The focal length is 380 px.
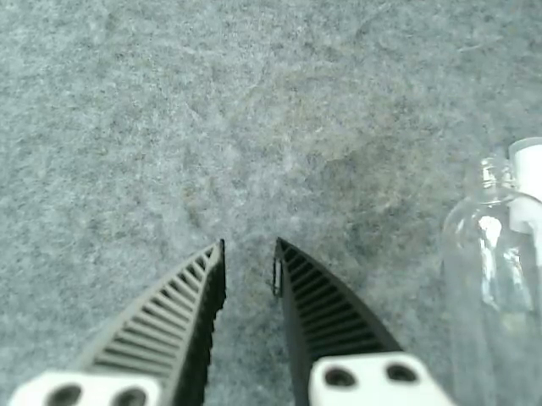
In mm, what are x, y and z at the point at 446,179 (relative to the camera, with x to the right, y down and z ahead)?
(78, -12, 169)

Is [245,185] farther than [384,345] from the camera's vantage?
Yes

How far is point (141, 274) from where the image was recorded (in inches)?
6.02

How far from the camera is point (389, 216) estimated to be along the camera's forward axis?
0.163 m

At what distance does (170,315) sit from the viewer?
102 mm

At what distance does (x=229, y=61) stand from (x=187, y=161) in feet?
0.180

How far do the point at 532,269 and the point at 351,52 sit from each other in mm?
124

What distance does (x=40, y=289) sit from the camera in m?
0.150

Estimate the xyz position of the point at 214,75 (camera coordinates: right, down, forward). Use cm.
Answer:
(-2.6, -6.2, 18.1)

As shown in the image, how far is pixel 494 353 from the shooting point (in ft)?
0.477

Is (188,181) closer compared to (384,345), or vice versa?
(384,345)

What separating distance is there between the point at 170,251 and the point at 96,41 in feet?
0.366

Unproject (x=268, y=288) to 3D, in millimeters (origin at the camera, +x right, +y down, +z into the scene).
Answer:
(-1, 33, 152)

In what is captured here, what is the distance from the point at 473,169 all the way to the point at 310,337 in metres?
0.121

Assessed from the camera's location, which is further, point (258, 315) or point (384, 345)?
point (258, 315)

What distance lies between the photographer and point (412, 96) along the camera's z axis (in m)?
0.180

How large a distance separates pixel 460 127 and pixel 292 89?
7.9cm

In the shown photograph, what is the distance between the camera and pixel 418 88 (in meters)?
0.182

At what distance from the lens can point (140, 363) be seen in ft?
0.286

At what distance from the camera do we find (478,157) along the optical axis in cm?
17.2

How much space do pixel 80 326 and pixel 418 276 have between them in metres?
0.134
